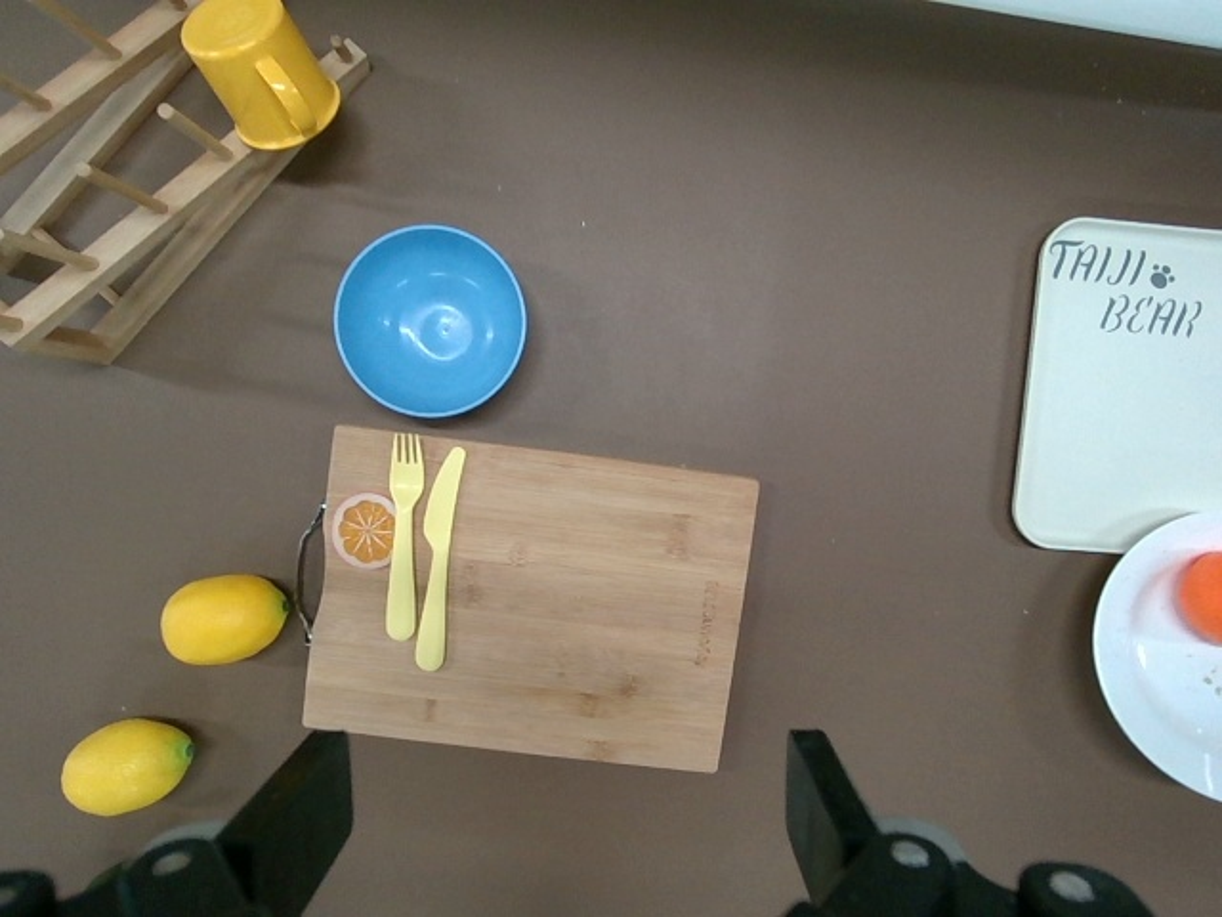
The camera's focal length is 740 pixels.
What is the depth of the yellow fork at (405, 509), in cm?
56.7
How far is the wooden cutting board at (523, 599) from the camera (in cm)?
57.5
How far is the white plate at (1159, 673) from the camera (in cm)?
61.5
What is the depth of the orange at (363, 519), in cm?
56.2
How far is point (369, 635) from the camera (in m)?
0.573
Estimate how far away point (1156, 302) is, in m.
0.594
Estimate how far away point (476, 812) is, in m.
0.596
